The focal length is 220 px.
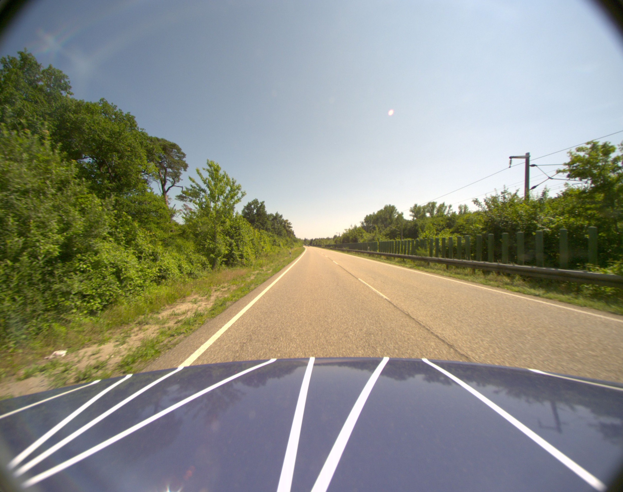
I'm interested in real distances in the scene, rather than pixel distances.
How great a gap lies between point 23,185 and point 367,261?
2002 centimetres

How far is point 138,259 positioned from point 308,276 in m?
7.52

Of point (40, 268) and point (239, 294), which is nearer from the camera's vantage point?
point (40, 268)

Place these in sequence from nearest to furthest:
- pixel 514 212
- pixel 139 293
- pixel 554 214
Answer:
pixel 139 293 < pixel 554 214 < pixel 514 212

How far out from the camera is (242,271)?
1464 centimetres

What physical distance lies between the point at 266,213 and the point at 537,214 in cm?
6265

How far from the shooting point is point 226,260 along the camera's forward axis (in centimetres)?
1657

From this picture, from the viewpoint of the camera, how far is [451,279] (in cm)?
996

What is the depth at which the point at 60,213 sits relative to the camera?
211 inches

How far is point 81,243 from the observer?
5031 millimetres

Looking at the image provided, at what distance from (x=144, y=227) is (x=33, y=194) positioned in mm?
21172

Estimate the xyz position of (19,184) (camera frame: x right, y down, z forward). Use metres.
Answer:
(-5.41, -1.18, 4.04)

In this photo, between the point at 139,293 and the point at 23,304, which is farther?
the point at 139,293

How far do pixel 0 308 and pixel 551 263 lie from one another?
16.1 metres

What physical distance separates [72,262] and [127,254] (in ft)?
6.65

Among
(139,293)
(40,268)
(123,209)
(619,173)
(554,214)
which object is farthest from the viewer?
(123,209)

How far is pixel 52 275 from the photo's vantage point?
4.77 m

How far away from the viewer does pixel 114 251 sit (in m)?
5.97

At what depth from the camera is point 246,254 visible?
17.1 meters

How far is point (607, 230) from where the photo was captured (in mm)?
7624

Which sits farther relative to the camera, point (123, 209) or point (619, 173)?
point (123, 209)

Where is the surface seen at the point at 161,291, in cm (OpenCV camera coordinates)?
(-520, 147, 755)

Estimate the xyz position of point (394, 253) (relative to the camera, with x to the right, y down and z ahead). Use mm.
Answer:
(7623, 461, 20466)
